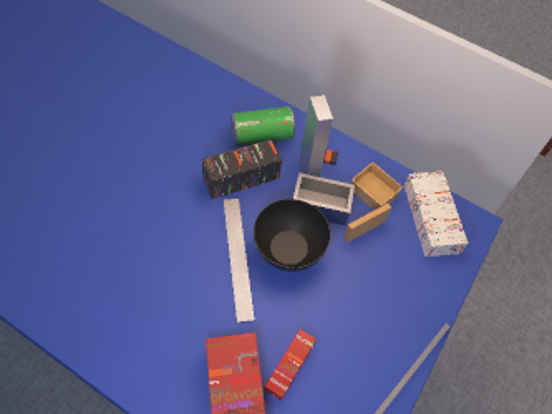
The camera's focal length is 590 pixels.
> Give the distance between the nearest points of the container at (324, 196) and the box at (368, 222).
Around 20 millimetres.
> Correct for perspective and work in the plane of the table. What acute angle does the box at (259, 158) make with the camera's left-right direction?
Around 23 degrees.
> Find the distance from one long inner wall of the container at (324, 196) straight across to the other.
Around 48 millimetres.
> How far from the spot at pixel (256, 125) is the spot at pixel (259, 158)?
Around 82 millimetres.
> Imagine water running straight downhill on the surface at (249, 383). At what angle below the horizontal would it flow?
Around 0 degrees.
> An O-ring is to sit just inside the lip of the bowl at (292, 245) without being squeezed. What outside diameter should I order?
Around 133 millimetres.
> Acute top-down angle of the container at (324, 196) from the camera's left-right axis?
Around 12 degrees.
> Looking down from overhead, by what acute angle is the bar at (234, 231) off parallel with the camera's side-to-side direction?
Around 82 degrees.
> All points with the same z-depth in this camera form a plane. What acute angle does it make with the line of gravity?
Around 60 degrees.
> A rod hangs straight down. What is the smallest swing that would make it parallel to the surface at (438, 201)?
Around 90 degrees.
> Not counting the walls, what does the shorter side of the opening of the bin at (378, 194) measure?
Around 60 millimetres.
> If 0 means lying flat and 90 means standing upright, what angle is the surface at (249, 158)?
Around 1 degree.
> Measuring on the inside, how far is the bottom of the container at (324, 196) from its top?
Around 41 millimetres.
